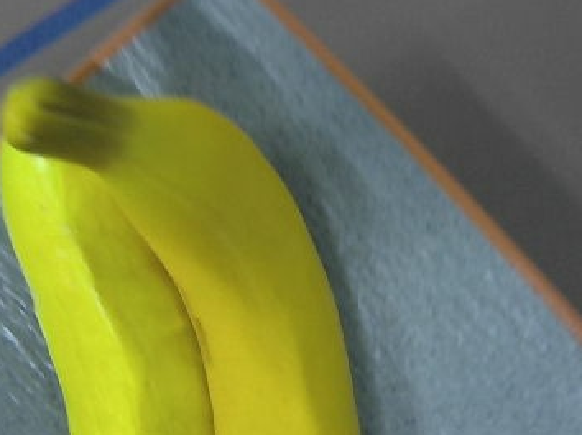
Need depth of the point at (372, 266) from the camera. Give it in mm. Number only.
222

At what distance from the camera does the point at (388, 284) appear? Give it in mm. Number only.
222

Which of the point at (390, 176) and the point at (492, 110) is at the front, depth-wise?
point at (390, 176)

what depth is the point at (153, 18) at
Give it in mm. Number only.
224

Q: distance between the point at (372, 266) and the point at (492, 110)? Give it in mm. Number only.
95

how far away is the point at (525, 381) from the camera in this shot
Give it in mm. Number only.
214

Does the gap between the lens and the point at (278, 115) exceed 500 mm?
No

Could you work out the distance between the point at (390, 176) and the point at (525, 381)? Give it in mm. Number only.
69

